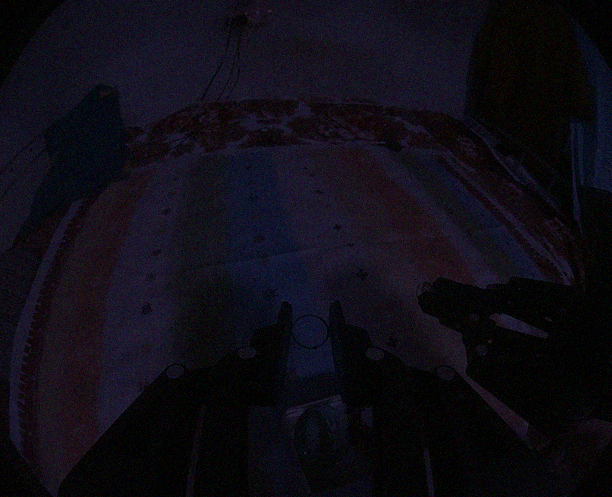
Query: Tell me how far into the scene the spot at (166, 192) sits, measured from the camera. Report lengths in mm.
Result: 463 millimeters
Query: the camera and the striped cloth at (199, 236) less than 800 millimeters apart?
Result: yes
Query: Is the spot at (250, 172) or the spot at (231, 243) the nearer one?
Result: the spot at (231, 243)
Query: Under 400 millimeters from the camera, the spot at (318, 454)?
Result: yes
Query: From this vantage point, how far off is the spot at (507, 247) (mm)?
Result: 453 millimeters
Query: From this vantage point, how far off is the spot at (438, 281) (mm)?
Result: 161 millimeters
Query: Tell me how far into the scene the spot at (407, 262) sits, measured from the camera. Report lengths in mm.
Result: 384 millimeters
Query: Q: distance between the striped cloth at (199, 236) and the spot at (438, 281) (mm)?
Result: 376 millimeters
